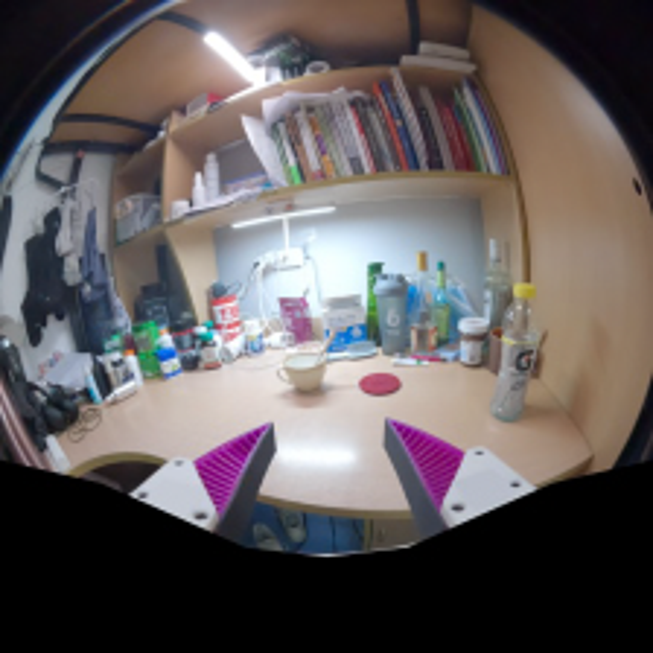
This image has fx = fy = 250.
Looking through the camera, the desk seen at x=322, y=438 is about 39.7 centimetres away.
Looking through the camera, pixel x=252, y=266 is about 103.0 centimetres away.
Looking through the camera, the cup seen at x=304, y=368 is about 52.3 centimetres away.
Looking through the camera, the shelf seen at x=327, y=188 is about 55.1 centimetres away.
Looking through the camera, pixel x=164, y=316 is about 83.1 centimetres away.
